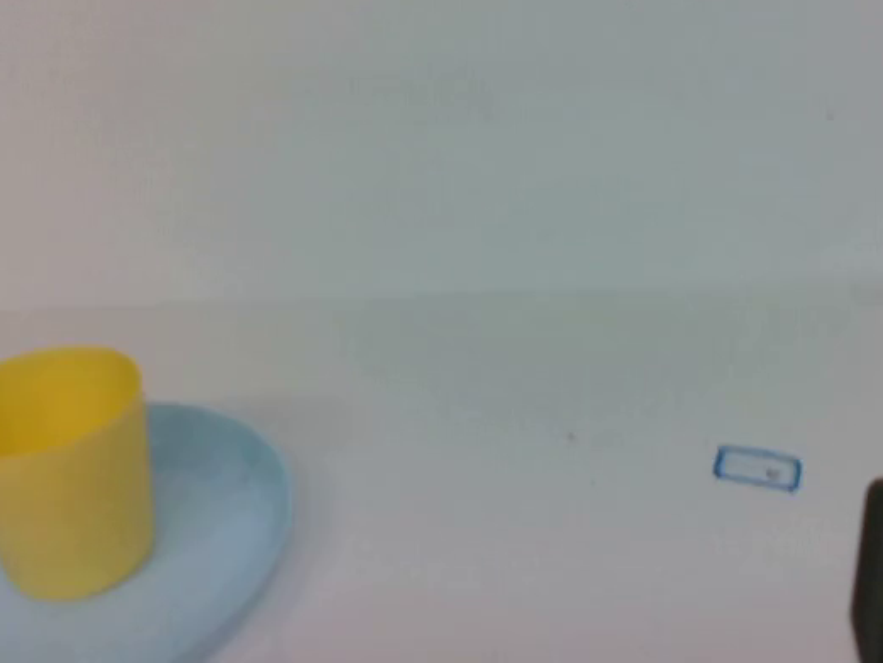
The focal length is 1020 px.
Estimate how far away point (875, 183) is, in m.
0.573
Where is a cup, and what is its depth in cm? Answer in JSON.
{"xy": [66, 472], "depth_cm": 35.8}
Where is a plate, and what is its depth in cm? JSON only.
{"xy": [222, 519], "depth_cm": 42.4}
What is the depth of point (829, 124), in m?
0.563
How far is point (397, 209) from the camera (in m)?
0.596
